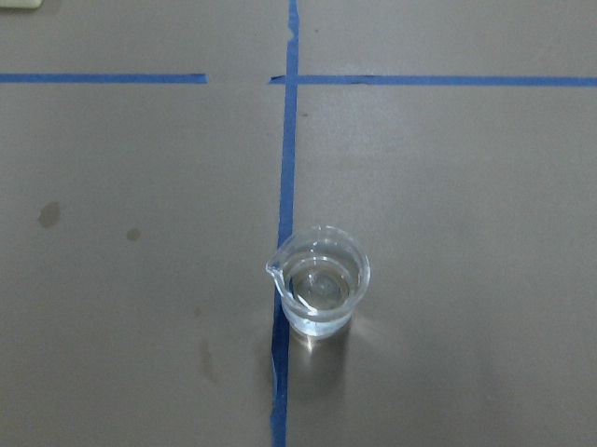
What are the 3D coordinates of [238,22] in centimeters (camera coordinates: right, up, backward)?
(-5.6, 18.2, -39.3)

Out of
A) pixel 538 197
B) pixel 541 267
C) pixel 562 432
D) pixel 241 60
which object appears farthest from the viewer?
pixel 241 60

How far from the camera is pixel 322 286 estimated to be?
0.275 metres

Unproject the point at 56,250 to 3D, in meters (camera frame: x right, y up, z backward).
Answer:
(-0.166, -0.020, -0.294)

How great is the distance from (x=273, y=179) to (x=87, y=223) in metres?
0.135

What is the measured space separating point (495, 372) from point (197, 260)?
0.656 ft

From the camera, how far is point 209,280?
0.932 feet

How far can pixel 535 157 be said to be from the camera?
32.7cm

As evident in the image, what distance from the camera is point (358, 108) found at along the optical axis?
0.349m

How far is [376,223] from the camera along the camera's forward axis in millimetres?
303

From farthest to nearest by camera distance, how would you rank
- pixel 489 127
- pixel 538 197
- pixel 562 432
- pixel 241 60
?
pixel 241 60
pixel 489 127
pixel 538 197
pixel 562 432

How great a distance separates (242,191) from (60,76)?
19.8 cm

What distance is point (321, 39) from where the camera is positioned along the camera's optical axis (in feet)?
1.258

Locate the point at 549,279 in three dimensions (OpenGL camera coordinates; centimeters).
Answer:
(16.5, -3.8, -28.4)

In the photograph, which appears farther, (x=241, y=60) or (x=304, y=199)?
(x=241, y=60)

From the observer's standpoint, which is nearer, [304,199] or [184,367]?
[184,367]

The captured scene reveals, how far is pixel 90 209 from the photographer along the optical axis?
0.308 metres

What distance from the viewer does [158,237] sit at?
0.298m

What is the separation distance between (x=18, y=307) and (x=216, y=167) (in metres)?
0.160

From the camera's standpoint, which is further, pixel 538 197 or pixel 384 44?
pixel 384 44

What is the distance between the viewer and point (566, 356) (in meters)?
0.263

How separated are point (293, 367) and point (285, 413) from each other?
2.6cm

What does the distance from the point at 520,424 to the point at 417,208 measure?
147 mm
